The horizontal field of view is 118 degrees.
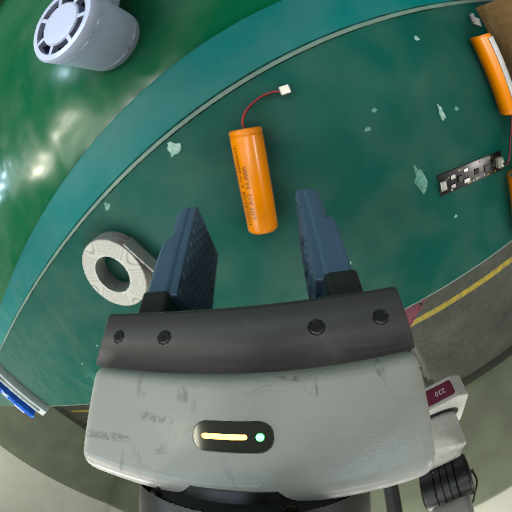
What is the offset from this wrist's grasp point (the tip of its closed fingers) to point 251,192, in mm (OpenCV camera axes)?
(-1, -25, 25)

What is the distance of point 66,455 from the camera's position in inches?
86.22

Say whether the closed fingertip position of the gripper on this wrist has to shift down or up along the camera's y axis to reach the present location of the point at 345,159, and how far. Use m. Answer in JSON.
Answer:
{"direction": "up", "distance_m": 0.053}

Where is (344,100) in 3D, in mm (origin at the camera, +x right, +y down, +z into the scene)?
(60, -106, 139)

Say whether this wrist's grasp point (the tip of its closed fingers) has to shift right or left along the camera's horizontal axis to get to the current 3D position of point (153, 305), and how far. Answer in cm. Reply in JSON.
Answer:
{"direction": "left", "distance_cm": 3.4}

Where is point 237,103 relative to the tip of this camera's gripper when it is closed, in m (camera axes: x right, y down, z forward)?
(-0.011, -0.087, 0.015)

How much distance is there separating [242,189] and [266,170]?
0.020 m

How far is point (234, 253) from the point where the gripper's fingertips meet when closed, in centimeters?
7.4

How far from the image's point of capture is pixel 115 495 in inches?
88.50

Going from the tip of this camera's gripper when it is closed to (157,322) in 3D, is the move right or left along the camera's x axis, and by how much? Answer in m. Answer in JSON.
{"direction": "left", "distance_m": 0.028}

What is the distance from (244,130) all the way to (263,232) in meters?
0.069

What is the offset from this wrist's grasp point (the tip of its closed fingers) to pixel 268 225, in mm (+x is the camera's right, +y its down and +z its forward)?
(10, -5, 36)

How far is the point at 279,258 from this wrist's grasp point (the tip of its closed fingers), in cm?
7.7

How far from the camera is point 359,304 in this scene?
63 mm

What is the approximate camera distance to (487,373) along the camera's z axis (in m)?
1.441

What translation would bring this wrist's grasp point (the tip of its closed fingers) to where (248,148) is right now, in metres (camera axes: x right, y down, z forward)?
(-0.003, -0.049, 0.011)

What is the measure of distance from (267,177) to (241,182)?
0.017m

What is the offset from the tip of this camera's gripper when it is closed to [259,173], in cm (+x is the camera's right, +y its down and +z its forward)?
(0.4, -3.6, 1.9)

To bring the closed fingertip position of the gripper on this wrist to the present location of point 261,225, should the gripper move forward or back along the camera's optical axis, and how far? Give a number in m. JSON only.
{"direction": "forward", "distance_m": 0.036}

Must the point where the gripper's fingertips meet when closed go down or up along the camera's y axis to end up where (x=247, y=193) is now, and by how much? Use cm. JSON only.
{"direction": "up", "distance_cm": 2.4}
